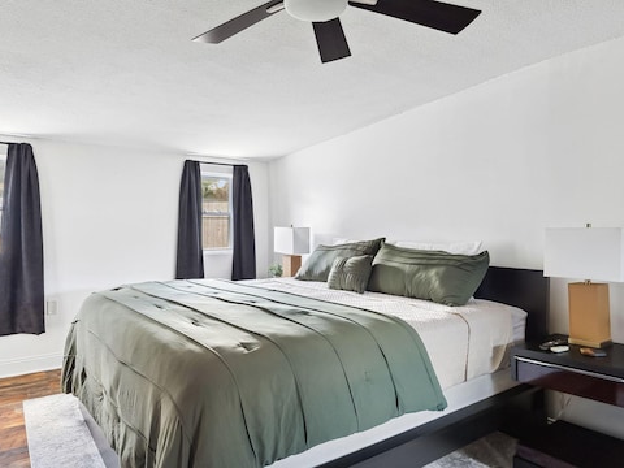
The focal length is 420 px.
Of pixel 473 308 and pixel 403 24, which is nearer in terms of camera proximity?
pixel 403 24

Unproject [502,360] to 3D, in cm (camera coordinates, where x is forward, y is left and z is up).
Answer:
(251, -108, -72)

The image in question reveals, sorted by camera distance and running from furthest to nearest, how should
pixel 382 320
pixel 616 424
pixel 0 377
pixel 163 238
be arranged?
pixel 163 238 > pixel 0 377 > pixel 616 424 > pixel 382 320

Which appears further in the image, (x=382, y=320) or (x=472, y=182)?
(x=472, y=182)

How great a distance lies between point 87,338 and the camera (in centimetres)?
247

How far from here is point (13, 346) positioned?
153 inches

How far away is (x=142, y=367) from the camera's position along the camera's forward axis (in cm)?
170

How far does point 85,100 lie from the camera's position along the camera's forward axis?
3.02 m

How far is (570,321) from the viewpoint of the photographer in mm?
2406

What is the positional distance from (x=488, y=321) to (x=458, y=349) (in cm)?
32

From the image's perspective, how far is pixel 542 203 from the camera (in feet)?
9.22

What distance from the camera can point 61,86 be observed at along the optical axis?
2.73 meters

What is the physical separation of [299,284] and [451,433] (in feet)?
5.47

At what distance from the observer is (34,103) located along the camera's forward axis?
3.03 m

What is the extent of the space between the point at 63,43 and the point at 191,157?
2883 mm

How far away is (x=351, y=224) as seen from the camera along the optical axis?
4.26 metres

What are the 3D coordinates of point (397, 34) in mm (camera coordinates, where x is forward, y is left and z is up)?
(2280, -445, 1055)

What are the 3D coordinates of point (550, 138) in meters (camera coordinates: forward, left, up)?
(2.77, -1.48, 0.60)

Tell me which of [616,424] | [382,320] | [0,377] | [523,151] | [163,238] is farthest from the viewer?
[163,238]

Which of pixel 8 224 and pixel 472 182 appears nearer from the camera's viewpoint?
pixel 472 182

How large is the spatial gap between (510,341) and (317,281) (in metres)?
1.55

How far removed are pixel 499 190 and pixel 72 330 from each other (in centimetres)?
317

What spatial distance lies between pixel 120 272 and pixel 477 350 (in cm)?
371
